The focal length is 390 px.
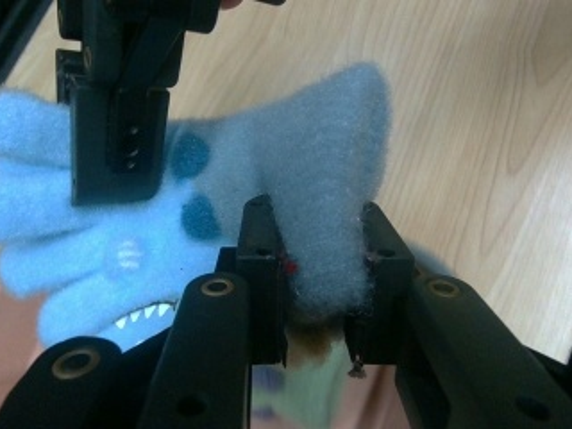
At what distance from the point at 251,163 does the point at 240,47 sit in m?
0.247

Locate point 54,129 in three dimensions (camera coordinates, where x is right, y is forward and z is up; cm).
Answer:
(-6.9, 11.2, 2.5)

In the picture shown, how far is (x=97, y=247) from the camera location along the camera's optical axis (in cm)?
12.3

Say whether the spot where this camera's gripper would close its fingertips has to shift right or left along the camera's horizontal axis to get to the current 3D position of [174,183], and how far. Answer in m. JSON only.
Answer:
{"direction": "left", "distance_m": 0.037}

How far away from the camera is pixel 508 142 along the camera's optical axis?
8.90 inches

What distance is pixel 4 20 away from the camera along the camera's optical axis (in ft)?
5.023

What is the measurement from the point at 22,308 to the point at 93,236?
18.9 cm

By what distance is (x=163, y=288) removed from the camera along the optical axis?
0.101m

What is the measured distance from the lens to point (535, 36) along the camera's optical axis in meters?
0.240

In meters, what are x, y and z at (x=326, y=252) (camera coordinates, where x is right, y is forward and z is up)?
(0.008, 0.078, -0.008)

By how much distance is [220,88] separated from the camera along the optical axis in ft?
0.994

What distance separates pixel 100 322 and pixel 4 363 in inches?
8.53

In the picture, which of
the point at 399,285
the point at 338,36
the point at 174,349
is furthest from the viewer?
the point at 338,36

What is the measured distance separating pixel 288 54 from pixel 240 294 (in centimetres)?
26.2

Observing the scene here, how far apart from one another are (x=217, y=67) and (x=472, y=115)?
0.193 m

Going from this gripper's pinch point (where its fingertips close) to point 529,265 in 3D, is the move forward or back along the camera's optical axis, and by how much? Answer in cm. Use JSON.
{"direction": "forward", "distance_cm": 9.1}

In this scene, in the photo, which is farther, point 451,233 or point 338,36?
point 338,36

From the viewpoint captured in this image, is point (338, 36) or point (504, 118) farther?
point (338, 36)

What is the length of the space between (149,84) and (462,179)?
0.624 ft

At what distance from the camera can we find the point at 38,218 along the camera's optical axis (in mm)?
116

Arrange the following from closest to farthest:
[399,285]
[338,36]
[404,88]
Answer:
[399,285] → [404,88] → [338,36]

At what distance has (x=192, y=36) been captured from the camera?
33.0 cm

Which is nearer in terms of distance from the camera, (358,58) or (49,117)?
(49,117)

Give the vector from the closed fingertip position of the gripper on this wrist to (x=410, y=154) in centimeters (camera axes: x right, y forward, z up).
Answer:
(7.1, 12.8, 4.4)

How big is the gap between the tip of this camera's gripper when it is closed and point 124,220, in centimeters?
5.8

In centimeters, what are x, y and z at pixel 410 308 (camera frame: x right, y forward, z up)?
(2.3, 7.3, -1.8)

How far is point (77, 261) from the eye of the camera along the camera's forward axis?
4.86 inches
